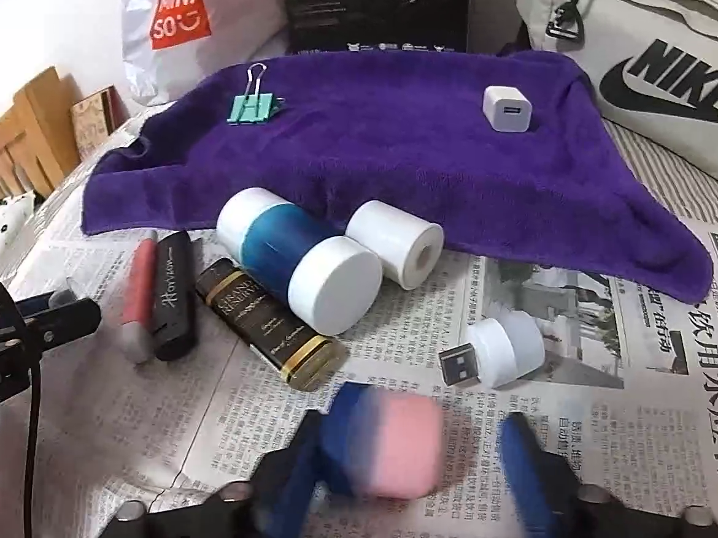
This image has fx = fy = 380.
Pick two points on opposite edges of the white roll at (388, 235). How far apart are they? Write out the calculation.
Real size ≈ 4.0 cm
Edge pixels: (354, 213), (434, 266)
Size in the image = √((434 − 354)² + (266 − 213)²) = 96 px
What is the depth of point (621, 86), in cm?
23.3
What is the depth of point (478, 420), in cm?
12.7
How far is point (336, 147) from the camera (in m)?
0.23
